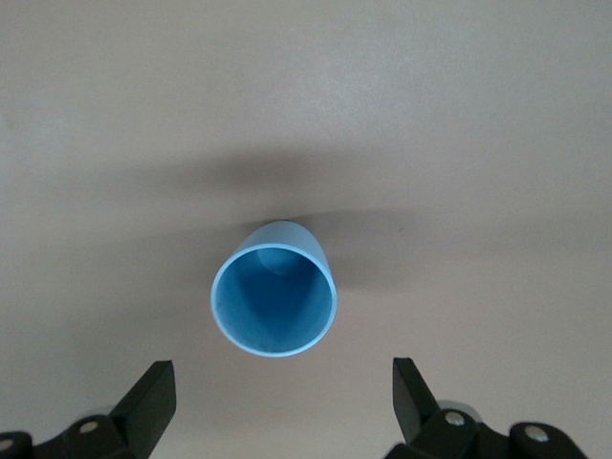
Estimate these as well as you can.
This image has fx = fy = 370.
### Estimate the camera's range to point column 149, row 45. In m, please.
0.293 meters

### If I'm looking through this camera, how far away is point column 60, row 291 in m?
0.352 meters

### Give the depth of point column 268, row 298 relative to the camera. In m, please.
0.309 meters

### Of point column 150, row 76 and point column 518, row 293, which lies nearer to the camera?
point column 150, row 76

### how far between point column 150, row 76 and point column 229, row 29
In m, please.
0.074 meters

### What is the Euclidean distance between point column 268, row 298 and point column 149, row 45 in m?
0.226 meters

### Checking: how far is point column 229, row 29 from my camera right now in m?
0.289 meters

### Estimate how far from the lens point column 23, row 213 is. In m, please.
0.332 meters

